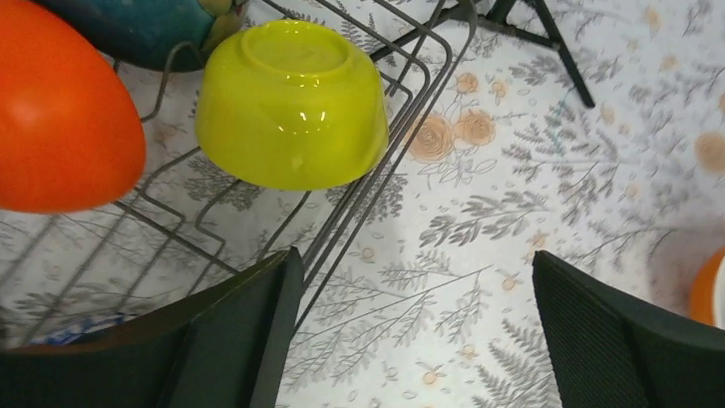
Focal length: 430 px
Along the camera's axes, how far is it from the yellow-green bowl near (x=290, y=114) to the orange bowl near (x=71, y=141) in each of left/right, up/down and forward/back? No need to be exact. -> 4 inches to the left, 1 inch down, 1 inch back
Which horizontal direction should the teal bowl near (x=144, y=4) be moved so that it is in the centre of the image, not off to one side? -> right
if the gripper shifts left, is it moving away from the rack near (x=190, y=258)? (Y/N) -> N
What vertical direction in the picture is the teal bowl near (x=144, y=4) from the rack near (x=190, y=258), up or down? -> up
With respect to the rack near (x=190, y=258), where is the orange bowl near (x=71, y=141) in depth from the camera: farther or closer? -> closer
